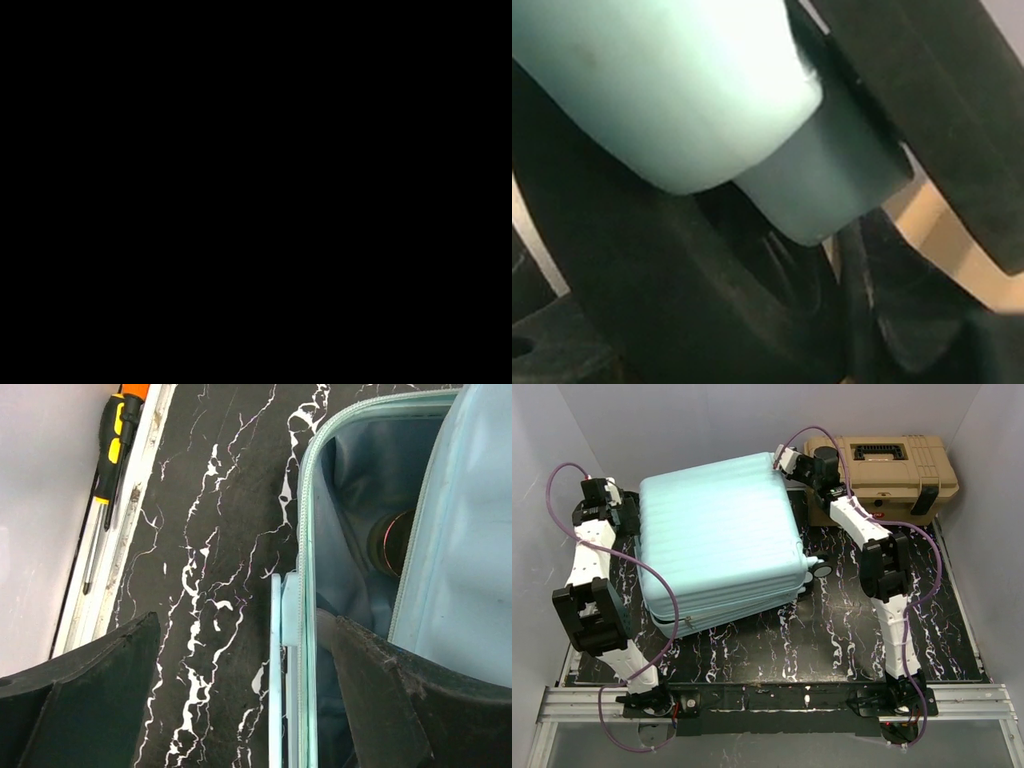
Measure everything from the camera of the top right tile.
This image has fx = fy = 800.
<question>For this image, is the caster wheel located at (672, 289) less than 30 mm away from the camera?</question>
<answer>no</answer>
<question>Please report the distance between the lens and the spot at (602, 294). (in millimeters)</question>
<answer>78</answer>
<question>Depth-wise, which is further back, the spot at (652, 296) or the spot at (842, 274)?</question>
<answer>spot at (842, 274)</answer>
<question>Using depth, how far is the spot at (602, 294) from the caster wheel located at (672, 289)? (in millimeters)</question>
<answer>7</answer>
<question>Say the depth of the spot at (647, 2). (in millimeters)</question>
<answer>62</answer>
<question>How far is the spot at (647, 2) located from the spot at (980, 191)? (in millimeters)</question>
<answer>35</answer>
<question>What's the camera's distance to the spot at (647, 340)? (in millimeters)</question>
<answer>79</answer>
